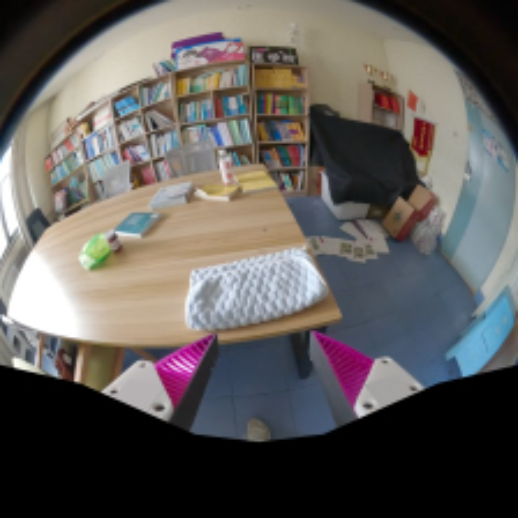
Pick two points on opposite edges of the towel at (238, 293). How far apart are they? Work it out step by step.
Physical span ≈ 32.9 cm
Edge pixels: (187, 305), (320, 275)
Span in the image = √((320 − 187)² + (305 − 275)²) = 136 px
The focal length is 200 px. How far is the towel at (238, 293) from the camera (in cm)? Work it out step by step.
Distance = focal length × physical span / span in the image = 200 × 32.9 / 136 = 48.4 cm
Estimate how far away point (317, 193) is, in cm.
247.4
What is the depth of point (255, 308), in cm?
45.5
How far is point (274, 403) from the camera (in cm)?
86.7
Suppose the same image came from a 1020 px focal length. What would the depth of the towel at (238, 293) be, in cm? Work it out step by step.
Distance = focal length × physical span / span in the image = 1020 × 32.9 / 136 = 246.8 cm
